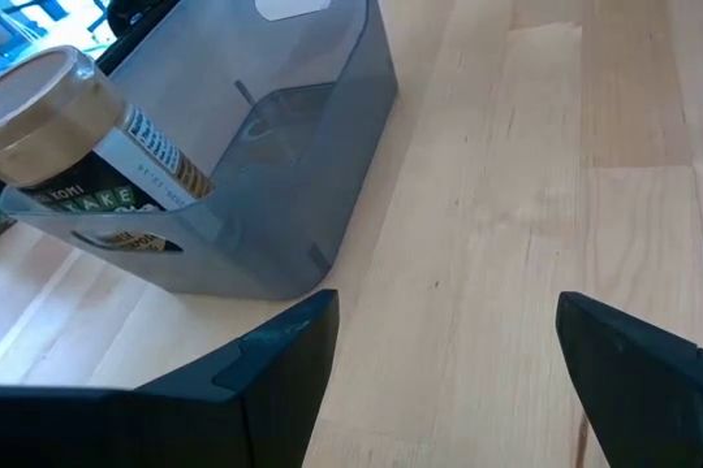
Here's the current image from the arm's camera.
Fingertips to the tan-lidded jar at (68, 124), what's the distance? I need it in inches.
6.1
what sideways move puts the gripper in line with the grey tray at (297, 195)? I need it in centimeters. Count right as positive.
-5.3
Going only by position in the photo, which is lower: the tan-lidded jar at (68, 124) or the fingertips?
the fingertips
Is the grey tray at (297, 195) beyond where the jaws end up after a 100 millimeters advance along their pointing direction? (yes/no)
no
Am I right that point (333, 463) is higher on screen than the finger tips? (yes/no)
no
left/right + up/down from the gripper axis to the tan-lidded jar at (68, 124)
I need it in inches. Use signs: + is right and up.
[-5.3, 1.7]
